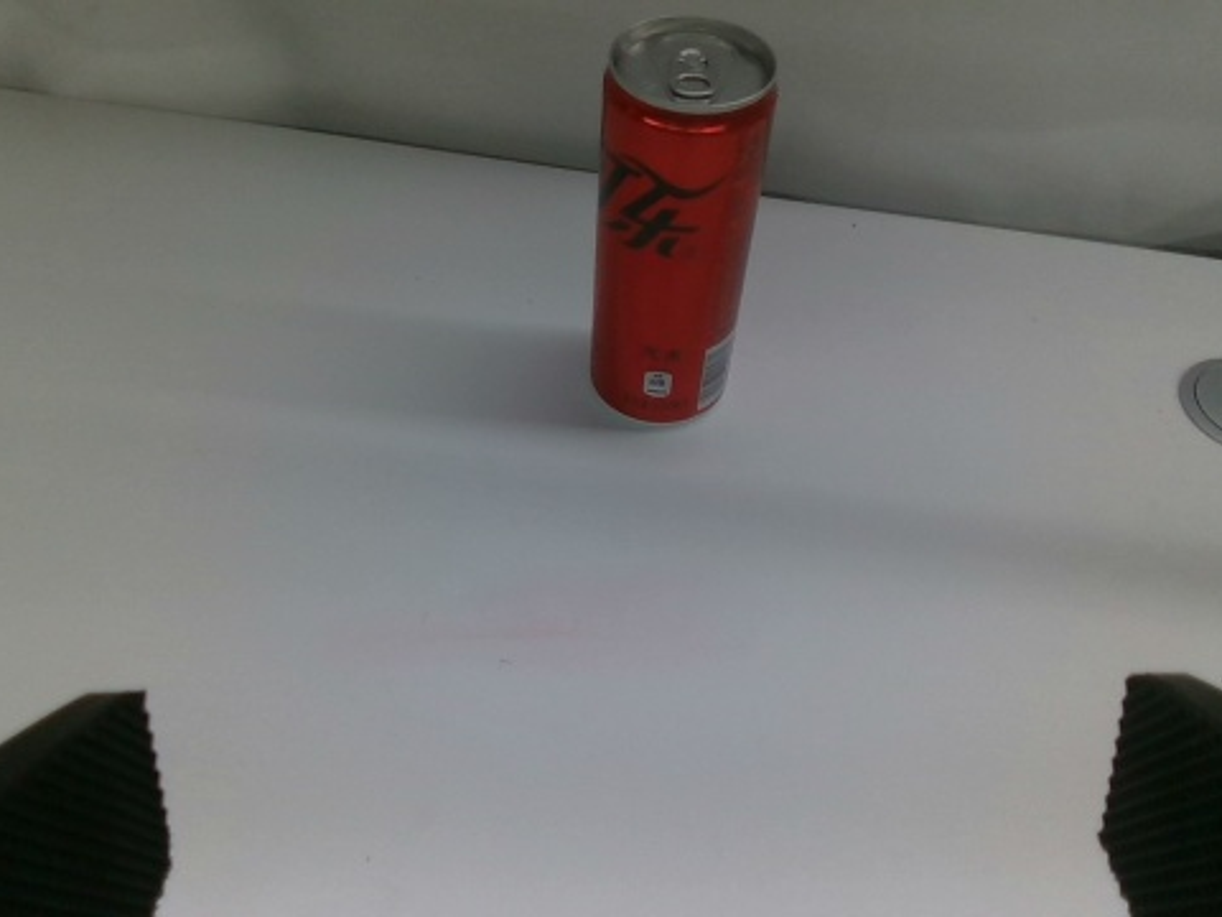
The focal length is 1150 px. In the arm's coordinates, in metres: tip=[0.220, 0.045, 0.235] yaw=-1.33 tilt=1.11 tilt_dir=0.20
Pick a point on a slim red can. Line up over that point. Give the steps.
Slim red can: pixel (691, 64)
Where the gripper would land: below the image
Offset right in the image ≈ 0.031 m
Offset up in the image ≈ 0.289 m
Image right, in the arm's axes = (cos(yaw), sin(yaw)) = (cos(-1.33), sin(-1.33)) = (0.238, -0.971)
Image up, in the arm's axes = (-sin(yaw), cos(yaw)) = (0.971, 0.238)
Move = offset right × image right + offset up × image up = 0.031 × (0.238, -0.971) + 0.289 × (0.971, 0.238) = (0.288, 0.039) m
Goal = tip + move = (0.220, 0.045) + (0.288, 0.039) = (0.508, 0.084) m
Distance to move = √(0.288² + 0.039²) = 0.291 m
Lined up before the move (within 0.02 m)? 0.291 ≥ 0.02, so no
